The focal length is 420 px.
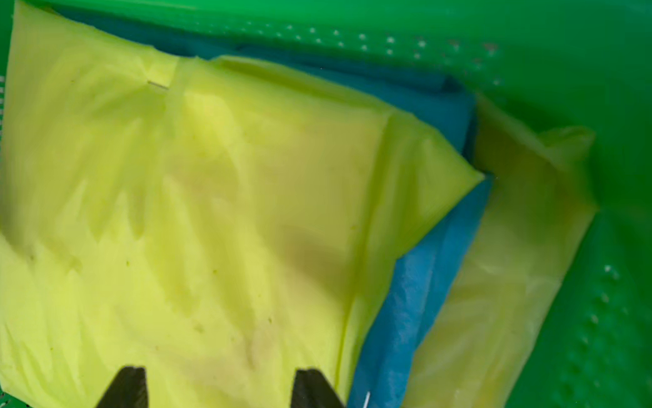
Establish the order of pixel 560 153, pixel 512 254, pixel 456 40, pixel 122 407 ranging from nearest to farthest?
pixel 122 407 < pixel 456 40 < pixel 560 153 < pixel 512 254

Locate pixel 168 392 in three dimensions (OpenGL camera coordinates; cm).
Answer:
(-5.5, -6.1, -14.5)

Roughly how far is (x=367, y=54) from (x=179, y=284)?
0.303 feet

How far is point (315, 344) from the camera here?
12.7cm

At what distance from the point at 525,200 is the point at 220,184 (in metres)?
0.092

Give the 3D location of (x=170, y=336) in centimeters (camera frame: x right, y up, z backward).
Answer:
(-5.5, -4.4, -14.4)

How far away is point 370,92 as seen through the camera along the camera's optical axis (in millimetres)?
124

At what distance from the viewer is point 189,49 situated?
0.155m

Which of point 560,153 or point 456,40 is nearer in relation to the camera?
point 456,40

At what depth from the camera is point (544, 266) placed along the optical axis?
5.98 inches

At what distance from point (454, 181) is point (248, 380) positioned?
0.271ft

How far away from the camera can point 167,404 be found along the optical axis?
146mm

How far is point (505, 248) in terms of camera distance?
15.2 centimetres

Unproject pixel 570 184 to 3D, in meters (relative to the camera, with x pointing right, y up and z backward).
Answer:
(0.067, 0.006, -0.142)

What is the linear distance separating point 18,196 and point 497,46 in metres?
0.206

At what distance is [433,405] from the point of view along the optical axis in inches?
6.93

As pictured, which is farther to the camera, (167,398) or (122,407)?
(167,398)

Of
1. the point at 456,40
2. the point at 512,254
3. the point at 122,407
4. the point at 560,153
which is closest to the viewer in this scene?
the point at 122,407

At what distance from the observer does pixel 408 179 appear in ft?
0.392

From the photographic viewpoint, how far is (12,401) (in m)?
0.239

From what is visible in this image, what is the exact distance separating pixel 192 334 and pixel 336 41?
99mm

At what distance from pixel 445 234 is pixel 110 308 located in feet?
0.406

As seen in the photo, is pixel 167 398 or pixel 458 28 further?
pixel 167 398
